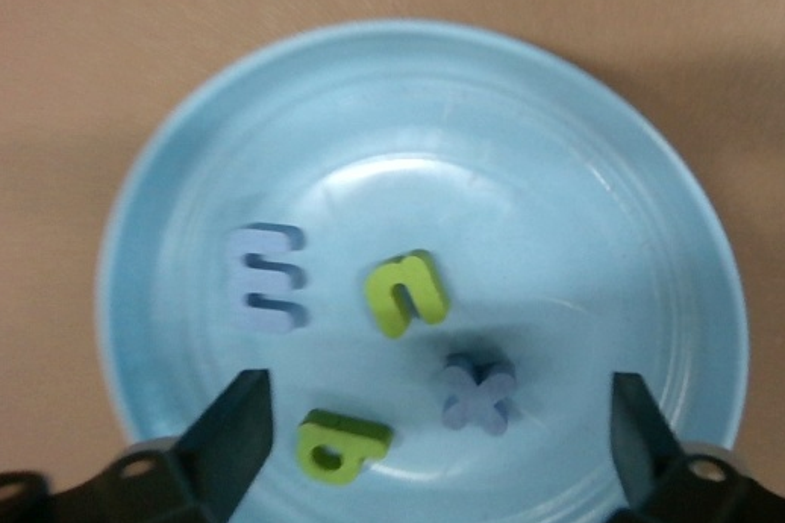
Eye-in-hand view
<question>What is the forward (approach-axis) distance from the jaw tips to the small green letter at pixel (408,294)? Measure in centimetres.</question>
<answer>3.2 centimetres or so.</answer>
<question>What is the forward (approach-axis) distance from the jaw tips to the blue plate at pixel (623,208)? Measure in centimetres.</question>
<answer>2.0 centimetres or so.</answer>
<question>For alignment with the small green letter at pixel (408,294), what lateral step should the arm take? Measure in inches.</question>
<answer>0.5 inches to the left to line up with the small green letter at pixel (408,294).</answer>
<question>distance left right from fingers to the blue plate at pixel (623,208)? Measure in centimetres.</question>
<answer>5.5 centimetres to the right, roughly.</answer>
